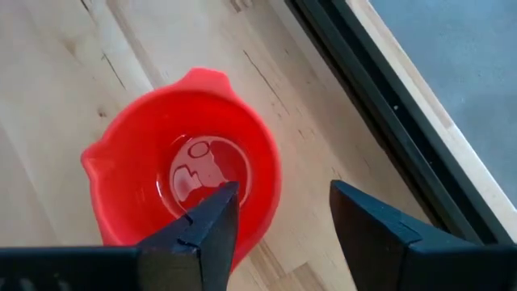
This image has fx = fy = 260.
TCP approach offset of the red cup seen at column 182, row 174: 1.3 in
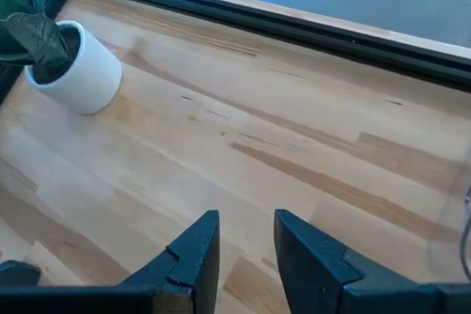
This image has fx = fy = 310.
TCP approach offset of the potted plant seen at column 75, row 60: 11.3 in
